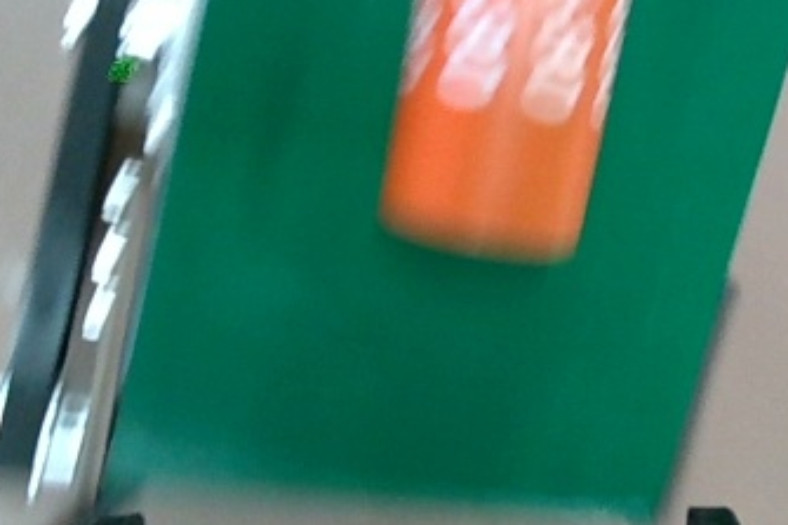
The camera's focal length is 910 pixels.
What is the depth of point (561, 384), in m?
0.240
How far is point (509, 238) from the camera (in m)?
0.211
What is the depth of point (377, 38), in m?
0.211
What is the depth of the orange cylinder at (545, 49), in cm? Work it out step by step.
Real span ≈ 4.9 cm
Edge pixels: (413, 21), (618, 65)
Span in the image = √((618 − 413)² + (65 − 21)²) = 210 px
Distance from the camera = focal length × real span ÷ span in the image = 910 × 4.9 ÷ 210 = 21.2 cm
